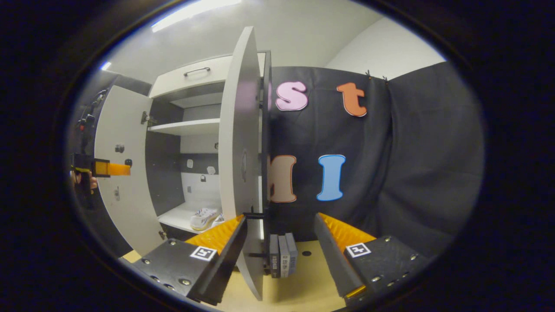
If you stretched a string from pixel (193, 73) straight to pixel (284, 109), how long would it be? About 0.504 metres apart.
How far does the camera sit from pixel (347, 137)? 0.685 metres.
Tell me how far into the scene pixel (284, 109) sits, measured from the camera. Depth: 0.706 metres.
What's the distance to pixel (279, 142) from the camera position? The camera is 0.721 metres from pixel (279, 142).
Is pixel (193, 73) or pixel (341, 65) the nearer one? Pixel (193, 73) is in front.
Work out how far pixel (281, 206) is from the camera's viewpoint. 0.759 metres from the camera.
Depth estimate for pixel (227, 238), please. The depth is 0.092 metres.
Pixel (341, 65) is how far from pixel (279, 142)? About 1.676 metres.
